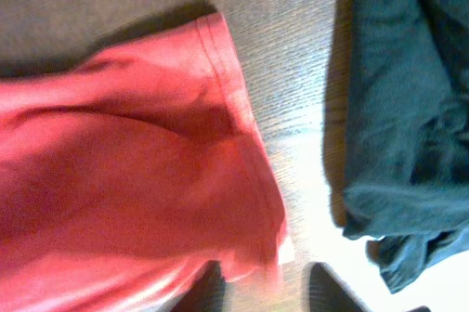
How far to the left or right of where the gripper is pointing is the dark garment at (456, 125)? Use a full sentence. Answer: Relative to the jaws, the side-to-side position of the dark garment at (456, 125) is 129 millimetres right.
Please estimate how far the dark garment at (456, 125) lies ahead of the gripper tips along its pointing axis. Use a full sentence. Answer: In the pointing direction, the distance still to close between the jaws and the dark garment at (456, 125) is 125 millimetres.
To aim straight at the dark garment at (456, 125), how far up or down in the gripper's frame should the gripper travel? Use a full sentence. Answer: In tool coordinates, the vertical delta from the gripper's pointing axis to the dark garment at (456, 125) is 12 millimetres up.
